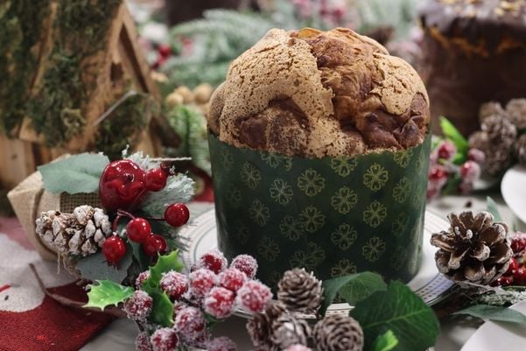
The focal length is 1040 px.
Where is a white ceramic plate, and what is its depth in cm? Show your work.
Position in the image: (419, 283)
Endpoints: (180, 233), (451, 283)
Apparent span = √((451 - 180)² + (283 - 233)²) = 276 px
Physical span ≈ 23.4 cm
Depth = focal length · physical span / apparent span = 1040 · 23.4 / 276 = 88.2 cm
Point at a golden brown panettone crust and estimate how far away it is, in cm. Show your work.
Position in the image: (320, 96)
Endpoints: (213, 94), (427, 100)
Apparent span = √((427 - 213)² + (100 - 94)²) = 214 px
Physical span ≈ 16.4 cm
Depth = focal length · physical span / apparent span = 1040 · 16.4 / 214 = 79.7 cm
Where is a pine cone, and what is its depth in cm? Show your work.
Position in the image: (473, 249)
Endpoints: (431, 244), (512, 251)
Apparent span = √((512 - 431)² + (251 - 244)²) = 81 px
Physical span ≈ 6.1 cm
Depth = focal length · physical span / apparent span = 1040 · 6.1 / 81 = 78.3 cm
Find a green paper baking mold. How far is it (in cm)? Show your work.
Position in the image: (322, 210)
Endpoints: (215, 201), (422, 219)
Apparent span = √((422 - 215)² + (219 - 201)²) = 208 px
Physical span ≈ 16.1 cm
Depth = focal length · physical span / apparent span = 1040 · 16.1 / 208 = 80.5 cm
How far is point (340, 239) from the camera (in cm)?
80.2
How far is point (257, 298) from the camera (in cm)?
68.4
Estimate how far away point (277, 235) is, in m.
0.809
